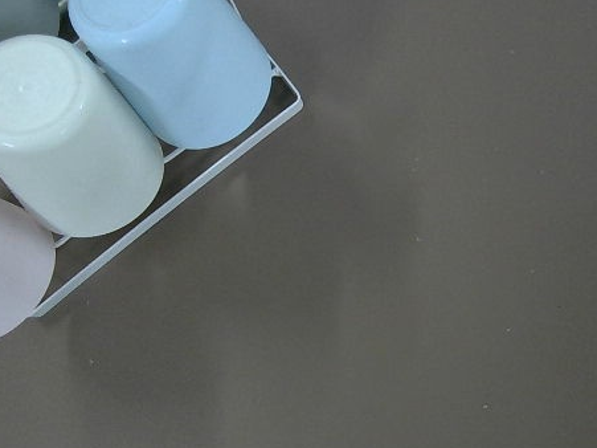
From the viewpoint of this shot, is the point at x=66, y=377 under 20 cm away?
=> No
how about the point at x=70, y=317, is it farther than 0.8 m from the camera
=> No
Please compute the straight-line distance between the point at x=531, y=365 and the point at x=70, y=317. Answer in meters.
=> ~0.295 m
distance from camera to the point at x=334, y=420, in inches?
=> The point at x=334, y=420 sits about 14.9 in away.
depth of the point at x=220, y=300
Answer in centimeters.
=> About 40.0 cm.
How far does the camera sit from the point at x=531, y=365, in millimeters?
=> I'd say 366 mm.
